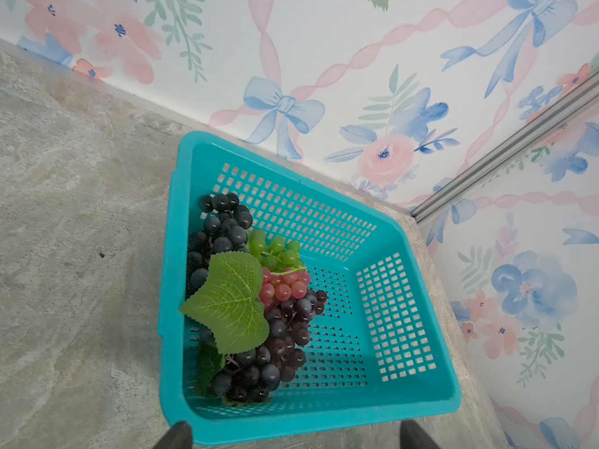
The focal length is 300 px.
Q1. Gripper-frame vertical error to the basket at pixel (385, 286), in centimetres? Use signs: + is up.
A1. -15.1

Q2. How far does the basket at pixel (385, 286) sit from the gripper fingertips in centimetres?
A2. 39.0

